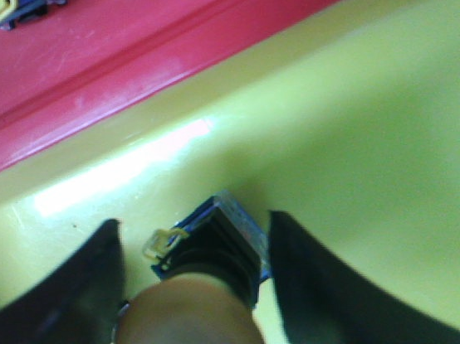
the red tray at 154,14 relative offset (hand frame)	Left 1.8 centimeters, up 5.9 centimeters, forward 7.1 centimeters
